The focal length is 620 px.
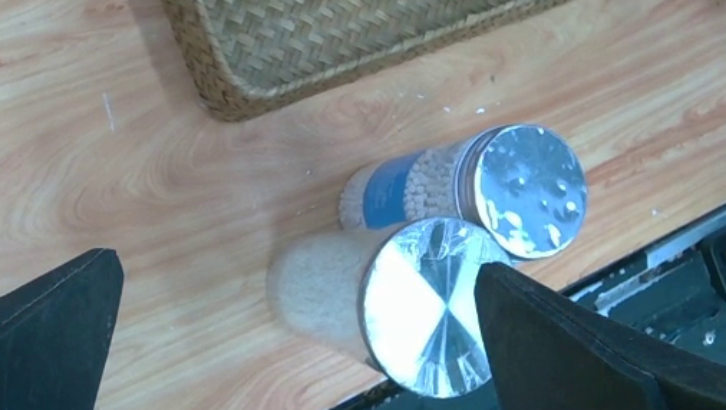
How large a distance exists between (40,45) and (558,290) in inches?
14.59

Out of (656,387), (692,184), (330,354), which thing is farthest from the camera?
(692,184)

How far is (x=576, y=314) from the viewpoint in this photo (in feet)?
0.36

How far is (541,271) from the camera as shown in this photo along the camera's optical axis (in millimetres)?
445

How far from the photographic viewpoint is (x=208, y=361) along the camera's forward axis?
0.35 metres

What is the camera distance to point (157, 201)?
346mm

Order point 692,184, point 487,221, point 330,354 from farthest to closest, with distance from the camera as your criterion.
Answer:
1. point 692,184
2. point 330,354
3. point 487,221

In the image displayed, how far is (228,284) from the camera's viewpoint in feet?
1.18

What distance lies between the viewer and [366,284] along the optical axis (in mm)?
231

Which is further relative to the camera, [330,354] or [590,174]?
[590,174]

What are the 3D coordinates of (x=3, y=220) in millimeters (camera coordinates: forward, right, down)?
(312, -193, 8)

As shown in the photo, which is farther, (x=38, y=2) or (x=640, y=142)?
(x=640, y=142)

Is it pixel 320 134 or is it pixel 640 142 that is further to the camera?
pixel 640 142

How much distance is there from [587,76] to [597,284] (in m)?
0.15

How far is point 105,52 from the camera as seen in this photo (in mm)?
339

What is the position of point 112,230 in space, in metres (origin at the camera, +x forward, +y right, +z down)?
(0.335, -0.141, 0.014)

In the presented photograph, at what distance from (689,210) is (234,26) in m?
0.37

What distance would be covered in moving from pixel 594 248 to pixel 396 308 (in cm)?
27.9

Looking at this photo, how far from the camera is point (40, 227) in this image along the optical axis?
0.32 m

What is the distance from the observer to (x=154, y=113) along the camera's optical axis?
34.8 centimetres

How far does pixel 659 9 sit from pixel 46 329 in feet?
1.73

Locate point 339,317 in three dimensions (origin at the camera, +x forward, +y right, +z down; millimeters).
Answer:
(258, -11, 46)

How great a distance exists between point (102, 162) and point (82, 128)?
2.2 cm
